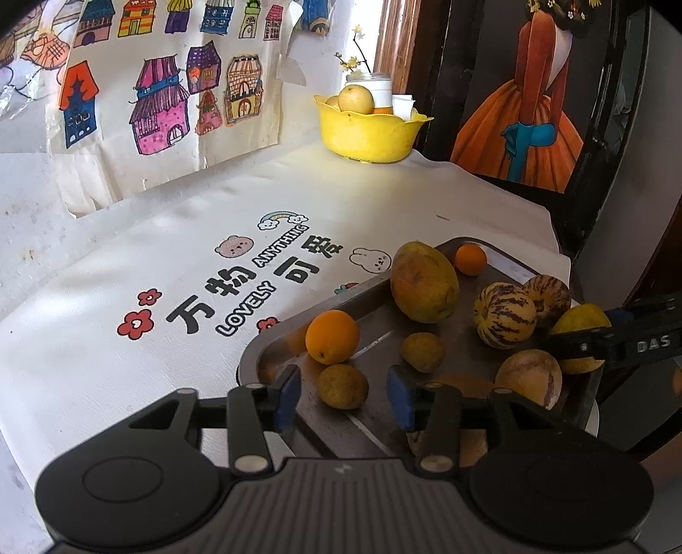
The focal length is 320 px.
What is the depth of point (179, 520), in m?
0.040
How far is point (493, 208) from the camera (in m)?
0.465
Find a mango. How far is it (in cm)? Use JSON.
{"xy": [424, 288], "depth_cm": 21.8}
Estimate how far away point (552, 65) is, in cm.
64.2
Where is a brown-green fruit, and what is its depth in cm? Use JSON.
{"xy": [343, 386], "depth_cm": 17.3}
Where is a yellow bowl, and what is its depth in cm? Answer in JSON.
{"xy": [367, 132], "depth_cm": 45.9}
